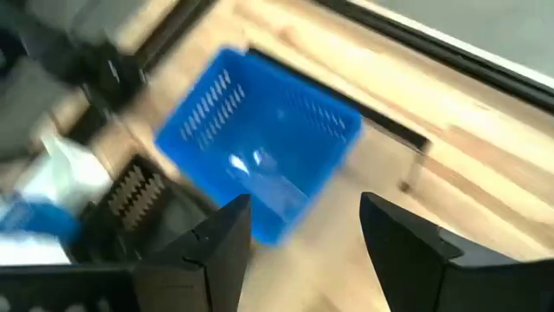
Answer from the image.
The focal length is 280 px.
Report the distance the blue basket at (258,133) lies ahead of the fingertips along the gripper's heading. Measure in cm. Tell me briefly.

18.3 cm in the pointing direction.

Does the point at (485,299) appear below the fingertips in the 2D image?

Yes.

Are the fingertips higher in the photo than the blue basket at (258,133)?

No.

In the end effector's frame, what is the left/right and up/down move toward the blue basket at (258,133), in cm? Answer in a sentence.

To center the blue basket at (258,133) on the tool axis, the gripper moves 3.5 cm left and 2.4 cm down.

